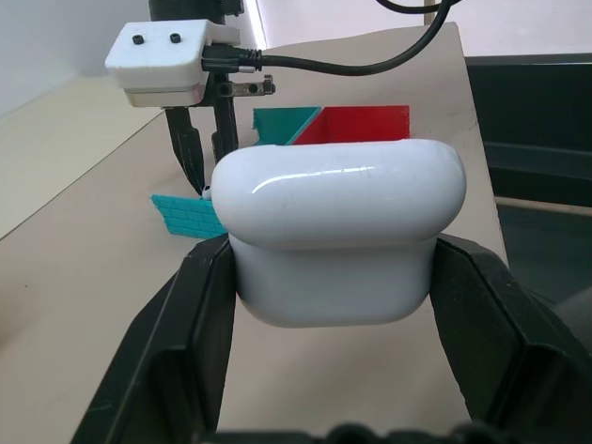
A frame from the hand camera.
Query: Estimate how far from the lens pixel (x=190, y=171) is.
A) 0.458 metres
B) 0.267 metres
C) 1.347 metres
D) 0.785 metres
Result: B)
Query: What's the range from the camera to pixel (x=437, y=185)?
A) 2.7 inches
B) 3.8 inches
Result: A)
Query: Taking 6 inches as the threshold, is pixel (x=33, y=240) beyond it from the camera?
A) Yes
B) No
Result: A)
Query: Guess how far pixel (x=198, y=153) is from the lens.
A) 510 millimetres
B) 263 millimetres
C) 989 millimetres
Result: B)
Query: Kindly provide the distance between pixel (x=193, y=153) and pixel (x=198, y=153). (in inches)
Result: 0.2 inches
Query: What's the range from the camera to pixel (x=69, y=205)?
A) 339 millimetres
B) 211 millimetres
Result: A)
